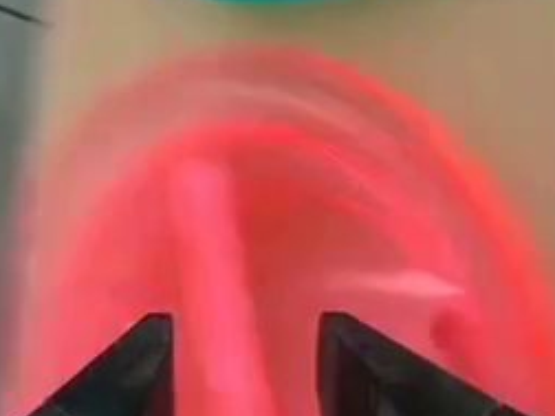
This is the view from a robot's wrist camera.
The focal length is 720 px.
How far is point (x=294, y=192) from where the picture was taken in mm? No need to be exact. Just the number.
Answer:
178
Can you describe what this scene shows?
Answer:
A round, reddish-pink dish or bowl fills most of the view, with a long pink object lying in it. Two dark gripper fingers reach in from the bottom edge. The surface around the dish is tan, and part of something green shows at the top.
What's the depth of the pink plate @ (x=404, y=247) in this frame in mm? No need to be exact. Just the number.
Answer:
161
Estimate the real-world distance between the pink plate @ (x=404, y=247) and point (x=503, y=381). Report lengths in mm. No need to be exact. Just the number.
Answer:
34
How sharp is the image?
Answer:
It is very blurry, with smeared edges that look like motion blur.
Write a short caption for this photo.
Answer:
Dark gripper fingers over a round pink-red dish holding a long pink object.
